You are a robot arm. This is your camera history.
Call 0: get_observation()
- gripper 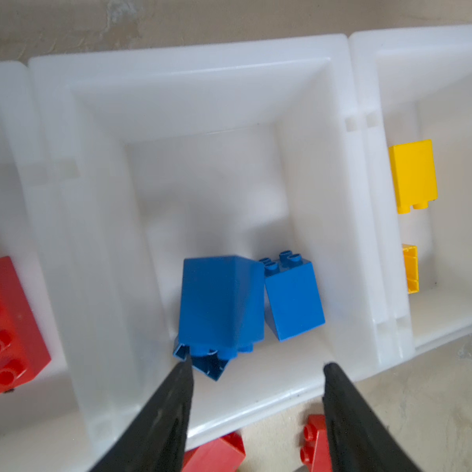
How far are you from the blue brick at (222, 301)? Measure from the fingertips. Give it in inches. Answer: 1.5
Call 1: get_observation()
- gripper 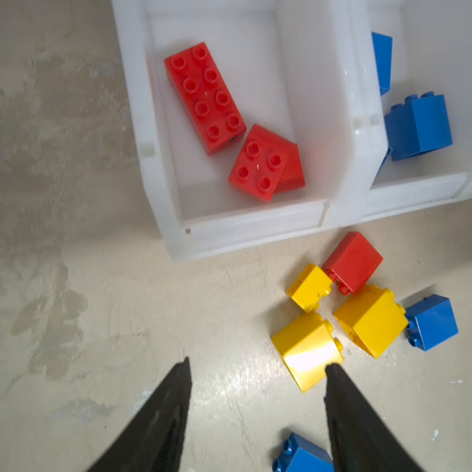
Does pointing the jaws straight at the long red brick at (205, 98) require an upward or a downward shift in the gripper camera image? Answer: up
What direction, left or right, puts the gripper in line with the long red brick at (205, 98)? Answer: left
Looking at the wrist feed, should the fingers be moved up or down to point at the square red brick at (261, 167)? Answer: up
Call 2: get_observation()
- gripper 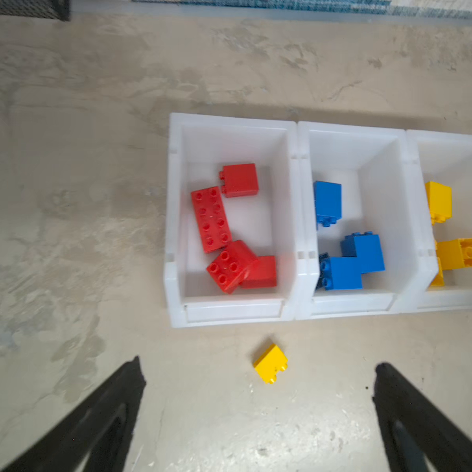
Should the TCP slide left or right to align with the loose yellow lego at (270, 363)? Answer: right
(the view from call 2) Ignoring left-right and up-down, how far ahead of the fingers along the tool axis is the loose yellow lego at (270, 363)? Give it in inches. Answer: 4.8
